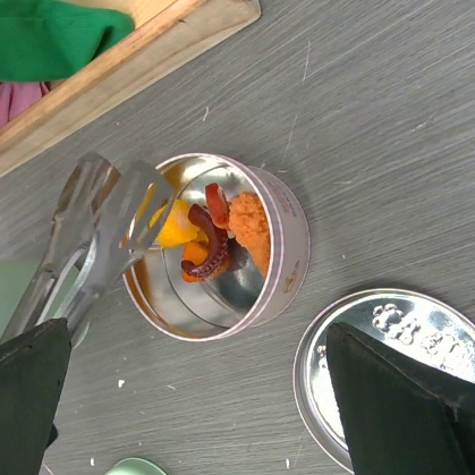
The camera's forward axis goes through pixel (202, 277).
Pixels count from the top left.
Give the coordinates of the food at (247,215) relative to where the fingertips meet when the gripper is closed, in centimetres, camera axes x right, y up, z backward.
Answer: [3.3, 5.9, -15.1]
